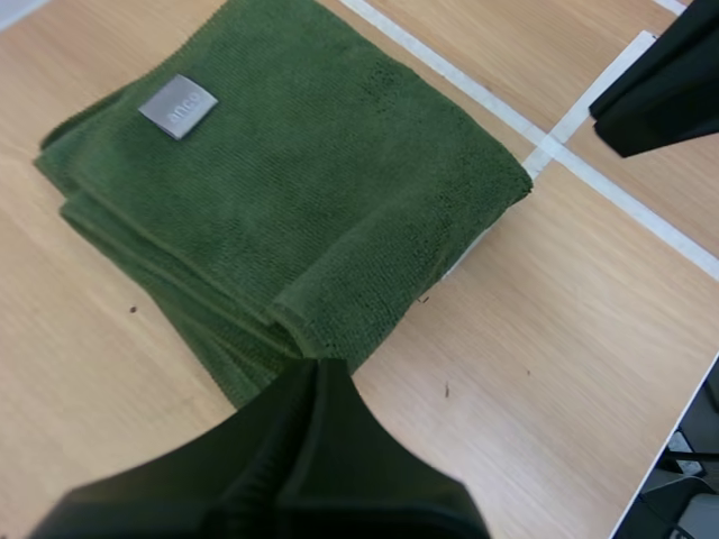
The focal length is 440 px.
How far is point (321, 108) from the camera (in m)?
0.234
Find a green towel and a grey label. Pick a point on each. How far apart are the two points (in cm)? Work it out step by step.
Green towel: at (283, 230), depth: about 21.5 cm
Grey label: at (175, 109), depth: about 22.0 cm
Offset in the image plane: about 8.4 cm
Depth offset = 22.0 - 21.5 = 0.5 cm
Distance = sqrt(offset in the image plane^2 + depth offset^2) = sqrt(8.4^2 + 0.5^2) = 8.4 cm
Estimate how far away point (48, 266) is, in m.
0.227
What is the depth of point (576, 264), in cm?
24.7
